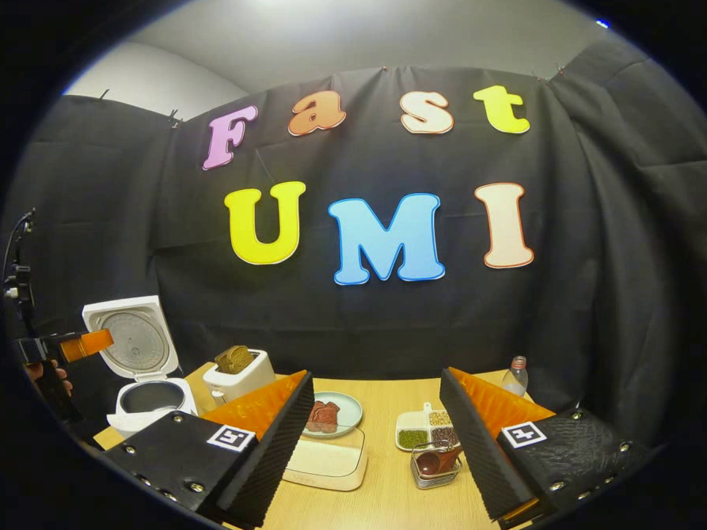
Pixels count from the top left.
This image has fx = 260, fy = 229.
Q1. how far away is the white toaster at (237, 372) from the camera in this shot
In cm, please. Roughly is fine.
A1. Approx. 54 centimeters

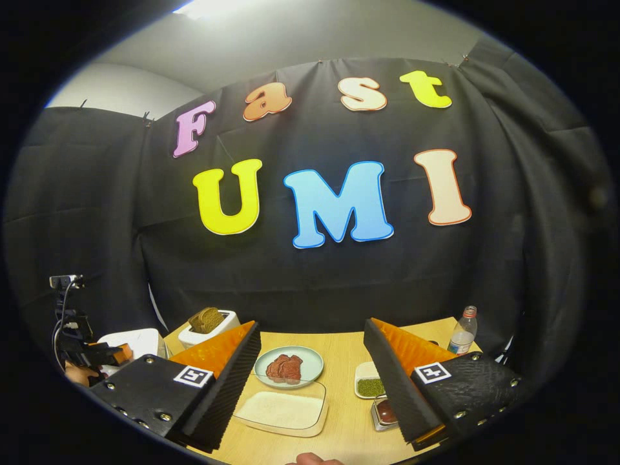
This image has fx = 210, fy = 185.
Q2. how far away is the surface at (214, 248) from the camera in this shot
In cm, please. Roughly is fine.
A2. Approx. 75 centimeters

